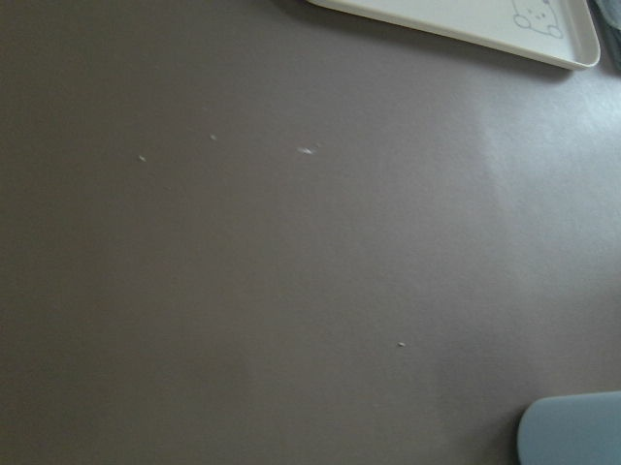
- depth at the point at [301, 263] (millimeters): 237
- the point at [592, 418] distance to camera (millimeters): 220
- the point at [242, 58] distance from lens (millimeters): 254
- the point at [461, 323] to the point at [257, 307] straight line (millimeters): 128
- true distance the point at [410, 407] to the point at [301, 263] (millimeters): 98
